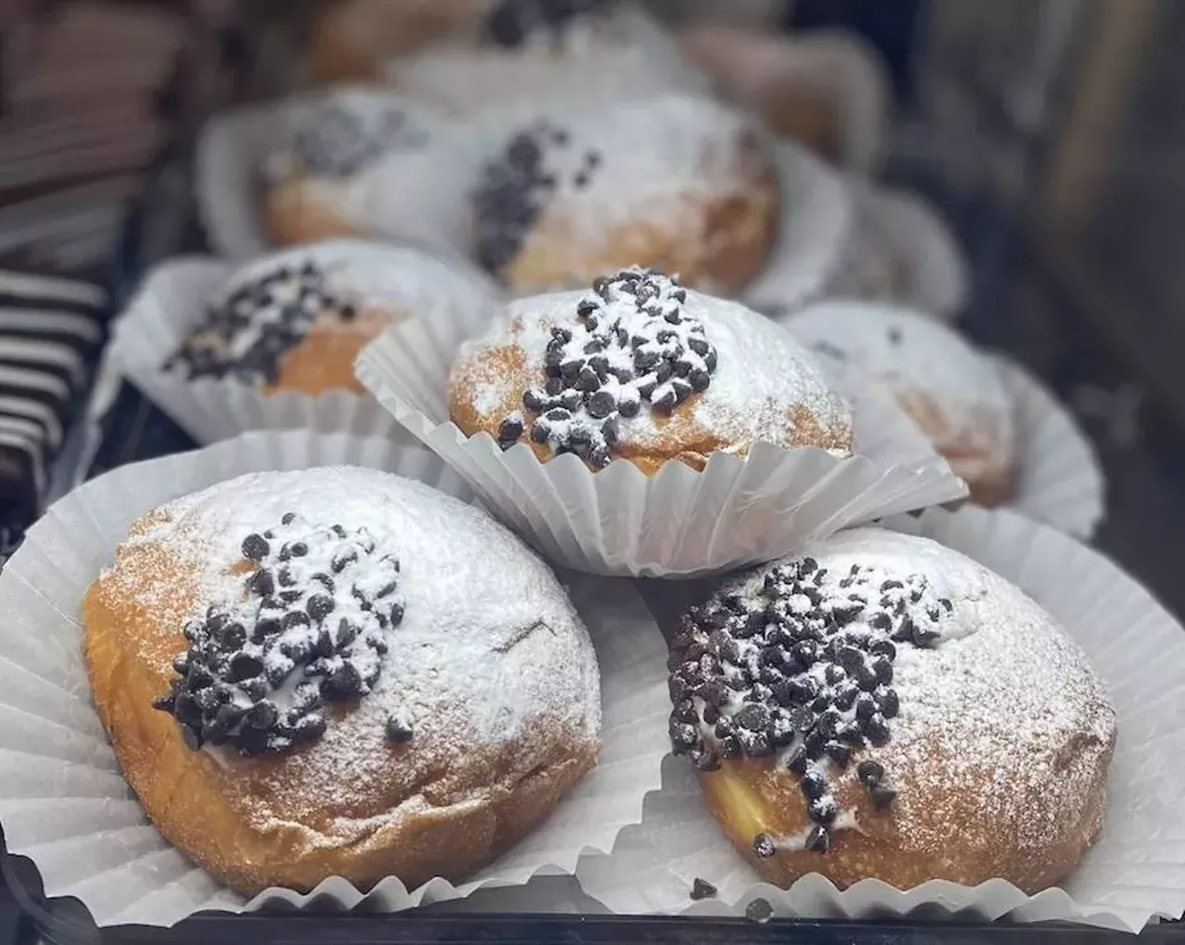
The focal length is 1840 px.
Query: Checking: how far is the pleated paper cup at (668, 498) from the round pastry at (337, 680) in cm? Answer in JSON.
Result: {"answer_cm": 7.2}
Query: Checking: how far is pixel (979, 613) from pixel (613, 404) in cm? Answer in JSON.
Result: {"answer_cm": 8.2}
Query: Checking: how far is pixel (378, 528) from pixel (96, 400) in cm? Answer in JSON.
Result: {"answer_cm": 13.0}
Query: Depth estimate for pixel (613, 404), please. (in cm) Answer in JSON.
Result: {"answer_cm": 35.5}
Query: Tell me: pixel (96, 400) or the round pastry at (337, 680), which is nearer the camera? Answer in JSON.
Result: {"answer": "round pastry at (337, 680)"}
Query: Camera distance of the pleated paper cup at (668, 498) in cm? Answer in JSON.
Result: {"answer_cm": 35.1}
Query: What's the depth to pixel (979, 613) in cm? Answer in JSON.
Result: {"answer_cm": 35.6}
